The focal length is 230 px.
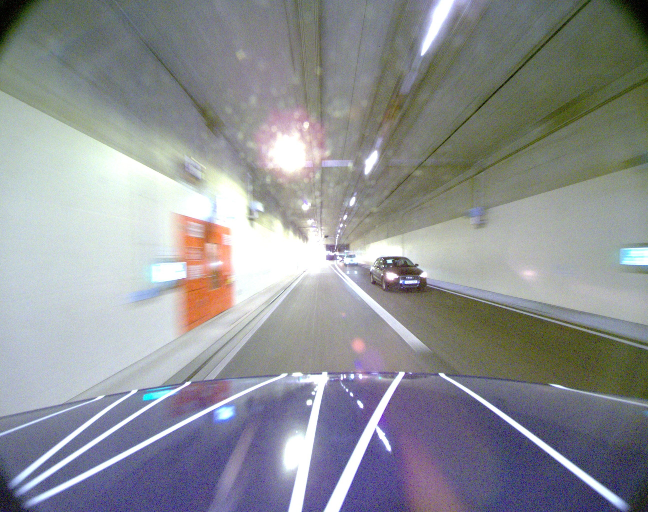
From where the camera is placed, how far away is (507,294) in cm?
752

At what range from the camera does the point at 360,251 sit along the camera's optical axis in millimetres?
43378

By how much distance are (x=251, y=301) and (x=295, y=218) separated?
1276cm

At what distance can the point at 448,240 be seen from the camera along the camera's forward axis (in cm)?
1100

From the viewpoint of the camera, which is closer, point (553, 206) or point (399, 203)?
point (553, 206)

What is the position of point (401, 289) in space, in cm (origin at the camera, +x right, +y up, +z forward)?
(336, -137, 1008)

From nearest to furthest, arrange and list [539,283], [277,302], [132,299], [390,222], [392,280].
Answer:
[132,299] < [539,283] < [277,302] < [392,280] < [390,222]

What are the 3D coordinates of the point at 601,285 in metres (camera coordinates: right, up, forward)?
(5.93, -0.59, 4.88)

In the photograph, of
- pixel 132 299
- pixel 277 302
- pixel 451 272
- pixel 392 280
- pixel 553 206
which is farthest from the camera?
pixel 451 272

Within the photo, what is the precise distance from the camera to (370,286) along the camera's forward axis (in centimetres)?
1160

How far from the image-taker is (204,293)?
5.40 meters

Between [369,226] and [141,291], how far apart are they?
26333 millimetres

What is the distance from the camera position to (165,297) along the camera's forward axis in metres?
3.99

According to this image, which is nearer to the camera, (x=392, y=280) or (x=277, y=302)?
(x=277, y=302)

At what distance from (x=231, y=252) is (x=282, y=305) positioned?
249cm

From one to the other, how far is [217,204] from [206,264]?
5.07 feet

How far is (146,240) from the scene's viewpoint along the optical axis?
3.66m

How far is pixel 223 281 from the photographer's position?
6.39 metres

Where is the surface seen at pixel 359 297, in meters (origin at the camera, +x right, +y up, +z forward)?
(1.34, -1.51, 8.85)

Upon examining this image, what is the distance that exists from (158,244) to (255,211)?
4.67m

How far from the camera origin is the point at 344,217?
2031cm

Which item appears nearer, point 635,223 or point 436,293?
point 635,223

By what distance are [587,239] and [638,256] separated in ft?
2.98
